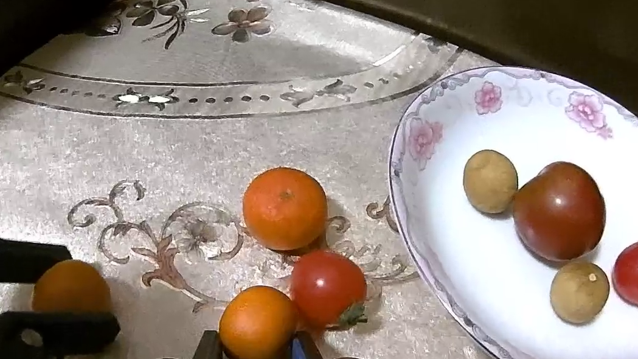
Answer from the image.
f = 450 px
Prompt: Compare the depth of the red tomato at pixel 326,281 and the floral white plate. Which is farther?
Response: The floral white plate.

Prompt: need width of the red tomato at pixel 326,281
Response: 2.8 cm.

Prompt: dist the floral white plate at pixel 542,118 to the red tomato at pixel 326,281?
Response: 16.4 cm.

